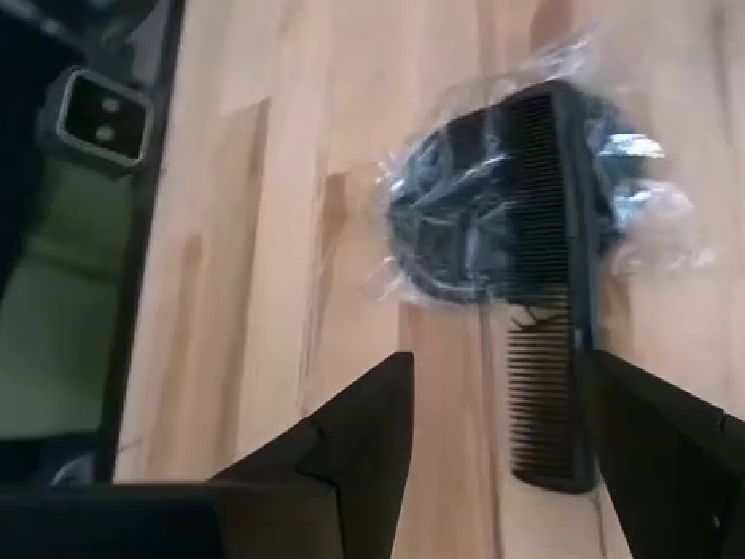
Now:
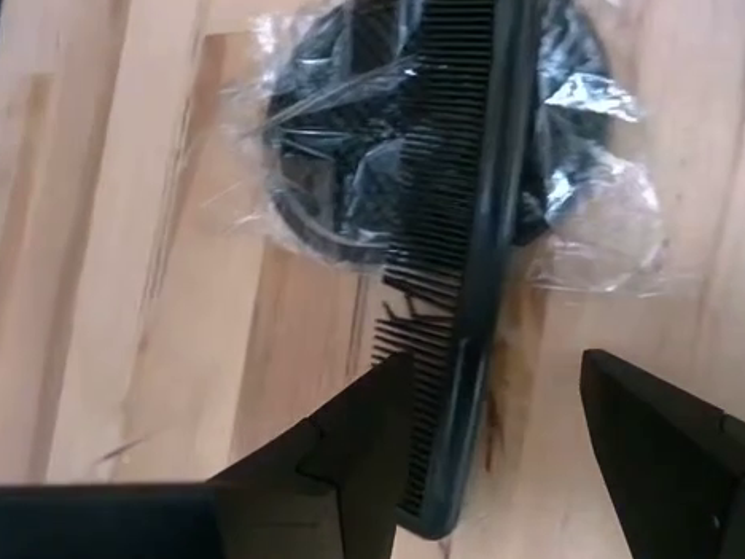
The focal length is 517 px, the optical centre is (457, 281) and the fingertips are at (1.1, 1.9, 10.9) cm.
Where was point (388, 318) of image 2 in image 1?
[516, 327]
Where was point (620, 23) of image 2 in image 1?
[634, 101]
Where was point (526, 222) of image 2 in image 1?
[605, 233]
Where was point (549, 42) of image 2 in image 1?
[592, 119]
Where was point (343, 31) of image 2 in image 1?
[443, 147]
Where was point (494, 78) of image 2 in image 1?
[560, 148]
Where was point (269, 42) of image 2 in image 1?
[386, 166]
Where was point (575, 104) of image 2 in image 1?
[618, 152]
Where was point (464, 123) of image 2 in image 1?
[547, 181]
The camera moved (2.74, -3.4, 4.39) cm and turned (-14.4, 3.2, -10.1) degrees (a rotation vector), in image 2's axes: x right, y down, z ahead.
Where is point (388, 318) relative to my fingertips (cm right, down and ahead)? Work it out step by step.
Match in image 1: (516, 327)
Lens distortion: small
With the camera's turn undone = (516, 327) rotated by (14.4, -3.2, 10.1) degrees = (490, 204)
Shift in y = 204 − 318 = -114 px
Pixels from centre = 204 − 281 = -77 px
Depth = (focal length × move down − pixels from centre × move ahead) ÷ shift = (517 × (-3.4) − (-77) × 4.39) ÷ (-114) = (-1757.8 − (-338.03)) ÷ (-114) = -1419.77 ÷ (-114) = 12.5 cm
Right of the camera = (x − centre x) × depth ÷ focal length = (388 − 457) × 12.5 ÷ 517 = -1.7 cm
Down from the camera = (y − centre y) × depth ÷ focal length = (318 − 281) × 12.5 ÷ 517 = 0.9 cm
From the fingertips = (right, down, depth) − fingertips = (-1.7, 0.9, 12.5) − (1.1, 1.9, 10.9) = (-2.8, -1.0, 1.6) cm
Would the fingertips close on that exact spot? no
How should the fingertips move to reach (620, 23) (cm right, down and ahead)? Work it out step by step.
Match in image 1: (634, 101)
Lens distortion: small
With the camera's turn undone = (634, 101) rotated by (14.4, -3.2, 10.1) degrees = (665, -19)
Shift in x = 665 − 620 = 45 px
Pixels from centre = 665 − 457 = 208 px
Depth = (focal length × move right − pixels from centre × move ahead) ÷ shift = (517 × 2.74 − 208 × 4.39) ÷ 45 = (1416.58 − 913.12) ÷ 45 = 503.46 ÷ 45 = 11.2 cm
Right of the camera = (x − centre x) × depth ÷ focal length = (620 − 457) × 11.2 ÷ 517 = 3.5 cm
Down from the camera = (y − centre y) × depth ÷ focal length = (23 − 281) × 11.2 ÷ 517 = -5.6 cm
From the fingertips = (right, down, depth) − fingertips = (3.5, -5.6, 11.2) − (1.1, 1.9, 10.9) = (2.4, -7.5, 0.3) cm
Would the fingertips close on that exact spot? no
